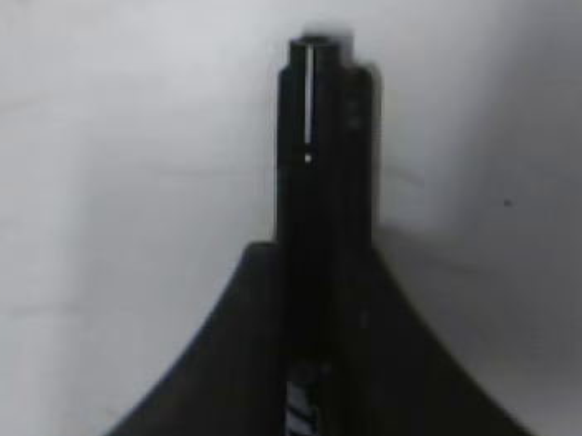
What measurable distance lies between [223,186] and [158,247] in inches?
0.54

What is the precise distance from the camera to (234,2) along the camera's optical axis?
0.10 meters

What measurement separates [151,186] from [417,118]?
38mm

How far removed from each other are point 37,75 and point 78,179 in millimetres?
15

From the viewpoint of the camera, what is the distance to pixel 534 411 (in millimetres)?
121

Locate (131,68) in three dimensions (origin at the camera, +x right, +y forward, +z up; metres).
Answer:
(-0.021, 0.107, 0.020)

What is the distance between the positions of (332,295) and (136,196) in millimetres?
30

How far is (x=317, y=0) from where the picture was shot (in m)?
0.10

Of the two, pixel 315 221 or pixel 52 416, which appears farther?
pixel 52 416

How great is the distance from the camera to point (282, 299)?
10.2cm

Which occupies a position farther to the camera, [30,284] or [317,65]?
[30,284]

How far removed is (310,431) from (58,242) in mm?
45

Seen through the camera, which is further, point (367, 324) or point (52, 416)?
point (52, 416)

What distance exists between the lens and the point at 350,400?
3.75 inches

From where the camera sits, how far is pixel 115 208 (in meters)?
0.12

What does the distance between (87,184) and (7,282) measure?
0.069ft

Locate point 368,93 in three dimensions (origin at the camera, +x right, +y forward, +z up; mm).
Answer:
(10, 103, 16)

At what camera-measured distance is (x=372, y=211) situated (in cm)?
11.0

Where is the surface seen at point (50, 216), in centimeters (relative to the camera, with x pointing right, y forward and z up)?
(-3.4, 11.8, 0.0)

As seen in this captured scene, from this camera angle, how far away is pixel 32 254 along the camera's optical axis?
121 mm

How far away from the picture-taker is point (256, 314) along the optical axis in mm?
97
